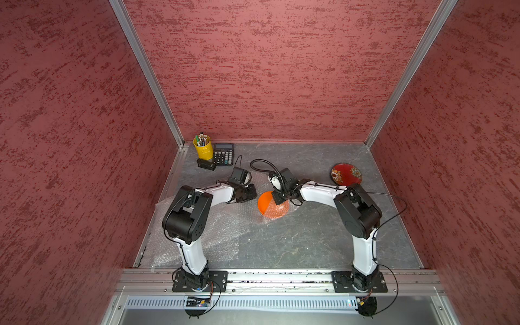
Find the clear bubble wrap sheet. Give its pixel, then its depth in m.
(221, 245), 0.838 m
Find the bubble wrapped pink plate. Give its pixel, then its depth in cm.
(231, 226), 88.9 cm
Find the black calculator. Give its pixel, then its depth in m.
(223, 154), 1.147 m
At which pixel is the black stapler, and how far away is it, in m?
(209, 164), 1.081 m
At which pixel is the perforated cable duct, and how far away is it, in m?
(143, 302), 0.718 m
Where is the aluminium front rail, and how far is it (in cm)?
(429, 281), 77.6 cm
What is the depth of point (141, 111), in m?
0.88
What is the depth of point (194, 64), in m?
0.89
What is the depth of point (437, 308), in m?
0.71
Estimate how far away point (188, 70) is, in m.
0.91
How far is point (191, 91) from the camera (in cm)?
99.9
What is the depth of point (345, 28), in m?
0.77
